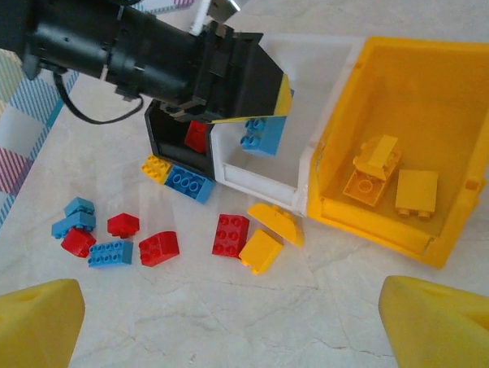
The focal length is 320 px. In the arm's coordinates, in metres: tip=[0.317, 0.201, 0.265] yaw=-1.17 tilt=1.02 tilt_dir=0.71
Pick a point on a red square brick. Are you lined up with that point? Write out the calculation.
Red square brick: pixel (231, 234)
Spot straight below the gripper: (350, 326)
Error right in the image ≈ -0.111 m
Error up in the image ≈ 0.098 m
Image right, in the arm's axes = (cos(yaw), sin(yaw)) = (cos(-1.17), sin(-1.17)) = (0.390, -0.921)
Image up, in the arm's axes = (-sin(yaw), cos(yaw)) = (0.921, 0.390)
Move = error right * image right + error up * image up = -0.111 * (0.390, -0.921) + 0.098 * (0.921, 0.390) = (0.047, 0.140) m
Goal = tip + move = (0.317, 0.201) + (0.047, 0.140) = (0.364, 0.341) m
Distance to move = sqrt(0.047^2 + 0.140^2) = 0.148 m
Lined up (within 0.02 m)? 0.148 >= 0.02, so no
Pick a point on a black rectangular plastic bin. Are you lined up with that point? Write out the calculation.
Black rectangular plastic bin: pixel (162, 146)
Spot straight below the gripper: (350, 326)
Error right in the image ≈ -0.204 m
Error up in the image ≈ 0.231 m
Image right, in the arm's axes = (cos(yaw), sin(yaw)) = (cos(-1.17), sin(-1.17)) = (0.390, -0.921)
Image up, in the arm's axes = (-sin(yaw), cos(yaw)) = (0.921, 0.390)
Move = error right * image right + error up * image up = -0.204 * (0.390, -0.921) + 0.231 * (0.921, 0.390) = (0.133, 0.278) m
Goal = tip + move = (0.317, 0.201) + (0.133, 0.278) = (0.450, 0.479) m
Distance to move = sqrt(0.133^2 + 0.278^2) = 0.308 m
Lined up (within 0.02 m)? 0.308 >= 0.02, so no
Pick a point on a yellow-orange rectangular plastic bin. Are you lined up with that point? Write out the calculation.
Yellow-orange rectangular plastic bin: pixel (375, 225)
Spot straight below the gripper: (350, 326)
Error right in the image ≈ 0.040 m
Error up in the image ≈ 0.076 m
Image right, in the arm's axes = (cos(yaw), sin(yaw)) = (cos(-1.17), sin(-1.17)) = (0.390, -0.921)
Image up, in the arm's axes = (-sin(yaw), cos(yaw)) = (0.921, 0.390)
Move = error right * image right + error up * image up = 0.040 * (0.390, -0.921) + 0.076 * (0.921, 0.390) = (0.086, -0.007) m
Goal = tip + move = (0.317, 0.201) + (0.086, -0.007) = (0.403, 0.194) m
Distance to move = sqrt(0.086^2 + (-0.007)^2) = 0.086 m
Lined up (within 0.02 m)? 0.086 >= 0.02, so no
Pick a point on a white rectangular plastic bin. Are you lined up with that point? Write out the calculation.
White rectangular plastic bin: pixel (255, 187)
Spot straight below the gripper: (350, 326)
Error right in the image ≈ -0.070 m
Error up in the image ≈ 0.139 m
Image right, in the arm's axes = (cos(yaw), sin(yaw)) = (cos(-1.17), sin(-1.17)) = (0.390, -0.921)
Image up, in the arm's axes = (-sin(yaw), cos(yaw)) = (0.921, 0.390)
Move = error right * image right + error up * image up = -0.070 * (0.390, -0.921) + 0.139 * (0.921, 0.390) = (0.101, 0.119) m
Goal = tip + move = (0.317, 0.201) + (0.101, 0.119) = (0.418, 0.320) m
Distance to move = sqrt(0.101^2 + 0.119^2) = 0.156 m
Lined up (within 0.02 m)? 0.156 >= 0.02, so no
